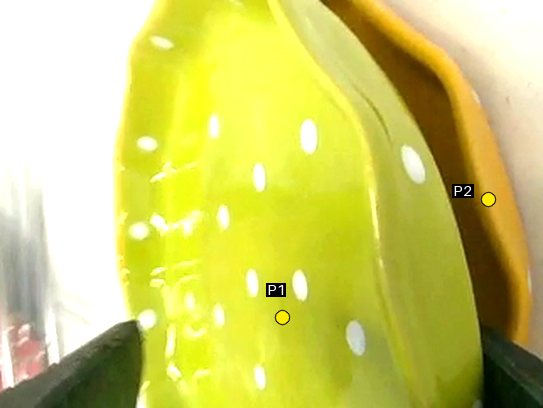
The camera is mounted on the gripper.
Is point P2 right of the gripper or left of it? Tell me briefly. Right!
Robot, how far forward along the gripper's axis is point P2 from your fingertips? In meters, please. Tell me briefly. 0.018 m.
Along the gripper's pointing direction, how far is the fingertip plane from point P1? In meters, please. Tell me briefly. 0.029 m ahead.
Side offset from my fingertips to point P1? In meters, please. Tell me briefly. Close to 0.005 m to the left.
